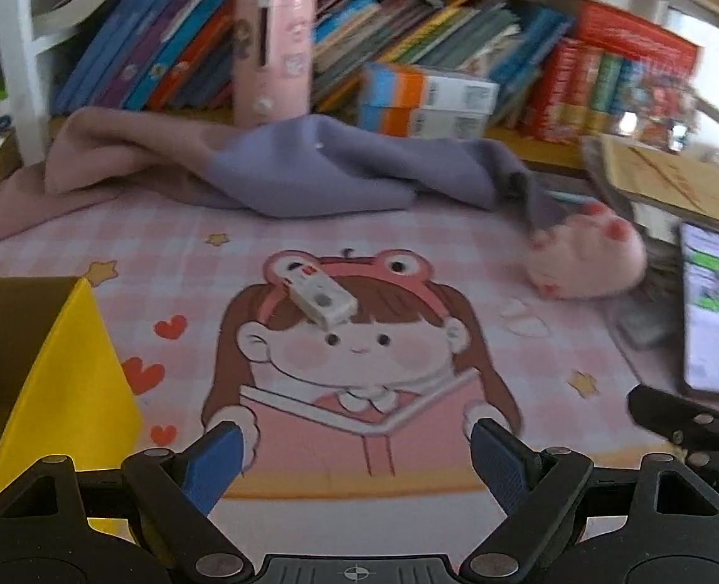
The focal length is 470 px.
**Question:** Depth reading at the yellow cardboard box near (63,384)?
**Answer:** Somewhere near 160 mm.

**Question:** Depth reading at the spot at pixel (223,163)?
**Answer:** Somewhere near 385 mm.

**Question:** Depth reading at the spot at pixel (71,51)?
**Answer:** Somewhere near 463 mm.

**Question:** Depth reading at the spot at pixel (616,535)?
**Answer:** Somewhere near 58 mm.

